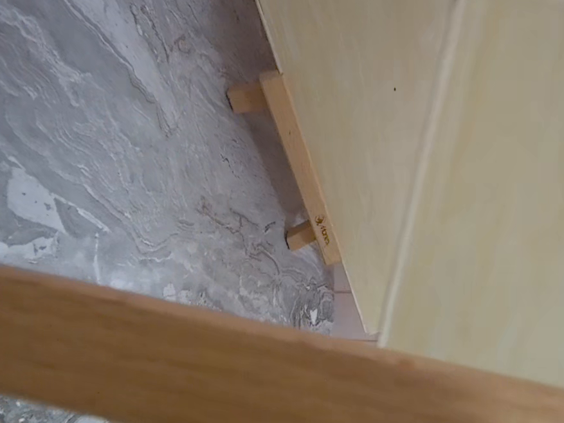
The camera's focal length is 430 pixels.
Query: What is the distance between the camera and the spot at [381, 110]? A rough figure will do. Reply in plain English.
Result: Roughly 35 centimeters from the viewpoint.
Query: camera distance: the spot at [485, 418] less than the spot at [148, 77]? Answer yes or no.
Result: Yes
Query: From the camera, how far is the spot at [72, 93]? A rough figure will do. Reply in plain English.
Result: Around 25 centimeters.
